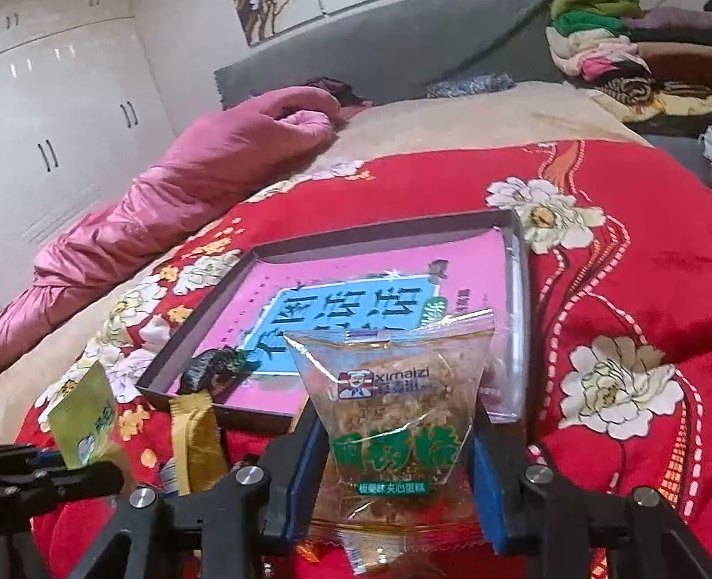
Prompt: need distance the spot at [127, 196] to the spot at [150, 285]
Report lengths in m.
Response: Just about 0.442 m.

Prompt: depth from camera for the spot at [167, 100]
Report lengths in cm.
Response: The spot at [167, 100] sits about 249.4 cm away.

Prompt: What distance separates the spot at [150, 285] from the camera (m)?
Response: It's 0.495 m away.

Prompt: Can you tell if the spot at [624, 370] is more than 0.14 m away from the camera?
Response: yes

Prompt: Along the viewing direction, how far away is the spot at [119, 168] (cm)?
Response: About 221.6 cm from the camera.

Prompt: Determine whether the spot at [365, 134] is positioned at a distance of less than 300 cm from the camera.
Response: yes

